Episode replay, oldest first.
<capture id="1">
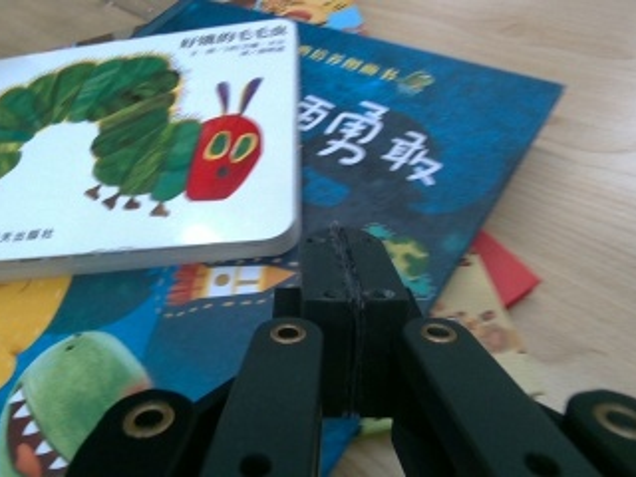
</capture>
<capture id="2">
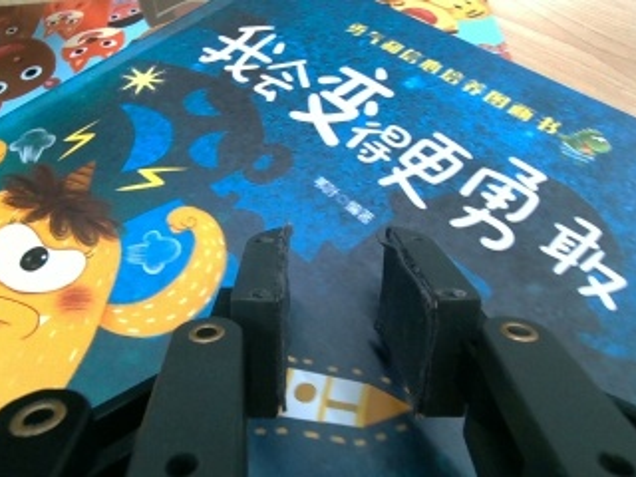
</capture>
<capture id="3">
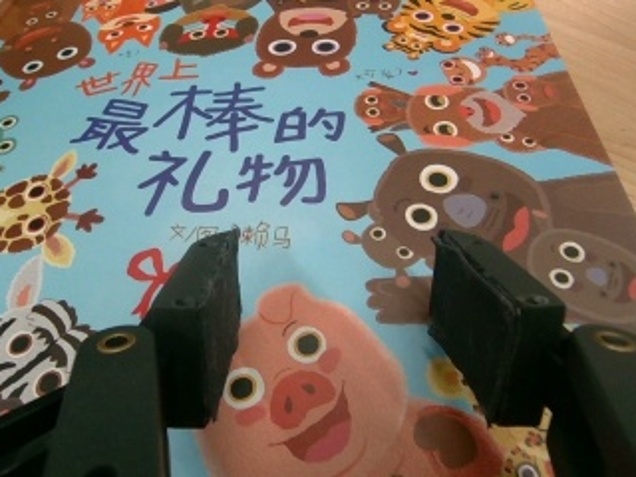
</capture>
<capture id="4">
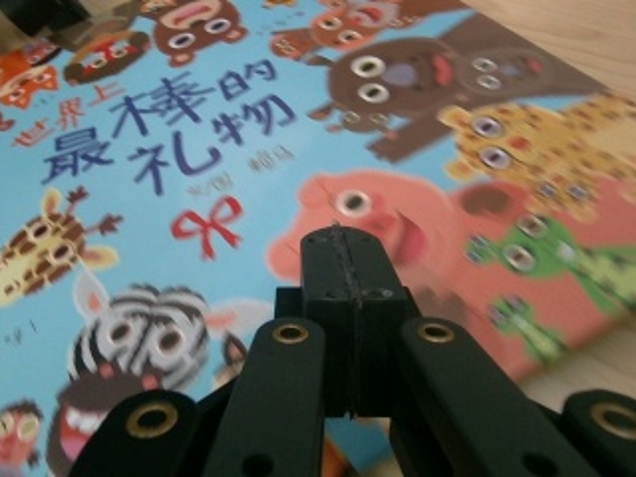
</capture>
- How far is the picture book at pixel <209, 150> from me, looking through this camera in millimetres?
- About 153 millimetres
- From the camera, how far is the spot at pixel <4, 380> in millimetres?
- About 118 millimetres
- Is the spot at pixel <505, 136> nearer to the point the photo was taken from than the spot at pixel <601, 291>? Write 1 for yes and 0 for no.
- 0
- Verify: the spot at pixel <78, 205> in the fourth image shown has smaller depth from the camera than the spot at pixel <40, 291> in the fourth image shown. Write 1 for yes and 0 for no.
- 0
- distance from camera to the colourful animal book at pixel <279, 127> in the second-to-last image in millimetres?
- About 153 millimetres
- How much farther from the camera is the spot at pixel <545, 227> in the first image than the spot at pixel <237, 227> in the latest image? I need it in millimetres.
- 50 millimetres
